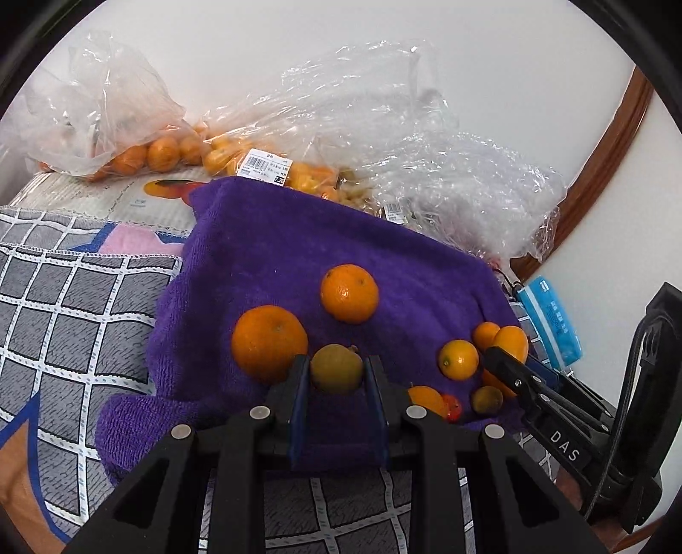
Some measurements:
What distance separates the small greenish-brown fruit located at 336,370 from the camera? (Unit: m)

0.110 m

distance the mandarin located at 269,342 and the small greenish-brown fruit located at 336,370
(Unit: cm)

3.4 cm

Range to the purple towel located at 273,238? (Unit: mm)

202 mm

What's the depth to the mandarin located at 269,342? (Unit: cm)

11.9 cm

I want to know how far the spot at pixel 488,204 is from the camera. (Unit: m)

0.270 m

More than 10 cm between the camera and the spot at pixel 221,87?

yes

